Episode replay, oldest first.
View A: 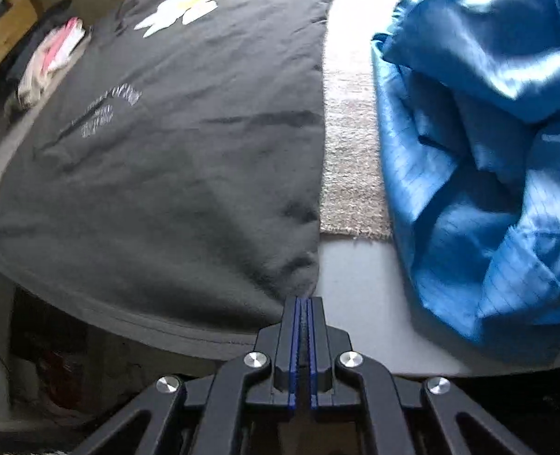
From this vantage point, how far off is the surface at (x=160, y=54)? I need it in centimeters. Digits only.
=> 26.3
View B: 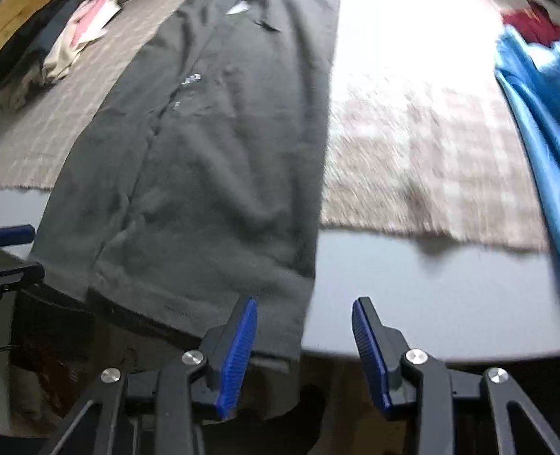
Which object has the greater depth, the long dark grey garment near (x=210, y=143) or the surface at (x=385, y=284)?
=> long dark grey garment near (x=210, y=143)
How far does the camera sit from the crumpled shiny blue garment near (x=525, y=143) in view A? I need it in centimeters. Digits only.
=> 11.2
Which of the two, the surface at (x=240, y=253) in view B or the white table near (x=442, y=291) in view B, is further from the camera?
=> surface at (x=240, y=253) in view B
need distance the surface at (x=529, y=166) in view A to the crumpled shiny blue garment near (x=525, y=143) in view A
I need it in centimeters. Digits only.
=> 1.6
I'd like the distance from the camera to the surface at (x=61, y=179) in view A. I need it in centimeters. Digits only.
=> 22.6
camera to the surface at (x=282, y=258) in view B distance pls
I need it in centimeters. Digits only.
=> 16.0
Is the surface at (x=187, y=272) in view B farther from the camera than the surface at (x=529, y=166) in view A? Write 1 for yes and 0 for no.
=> 1
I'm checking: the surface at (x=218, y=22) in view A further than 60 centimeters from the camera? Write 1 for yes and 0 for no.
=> 0
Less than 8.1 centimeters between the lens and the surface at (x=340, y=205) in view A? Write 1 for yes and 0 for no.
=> 0
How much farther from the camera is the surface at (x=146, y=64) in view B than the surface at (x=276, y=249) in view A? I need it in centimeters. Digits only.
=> 9.8
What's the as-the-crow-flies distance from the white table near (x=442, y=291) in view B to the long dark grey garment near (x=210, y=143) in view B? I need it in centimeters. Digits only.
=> 18.0
